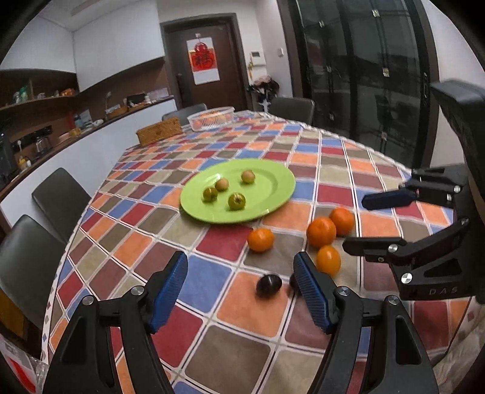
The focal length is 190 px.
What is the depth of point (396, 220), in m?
0.228
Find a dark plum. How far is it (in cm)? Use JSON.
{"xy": [269, 285], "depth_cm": 17.6}
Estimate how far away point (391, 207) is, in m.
0.138
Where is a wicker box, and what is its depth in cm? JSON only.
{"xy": [159, 131], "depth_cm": 89.2}
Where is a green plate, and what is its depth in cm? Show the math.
Location: (273, 182)
Edge pixels: (180, 195), (295, 187)
Size in pixels = √((295 - 180)² + (195 - 187)²) = 115 px
Real size ≈ 21.6 cm
Distance = focal length · real size / size in pixels = 190 · 21.6 / 115 = 35.7 cm
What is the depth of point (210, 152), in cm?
57.9
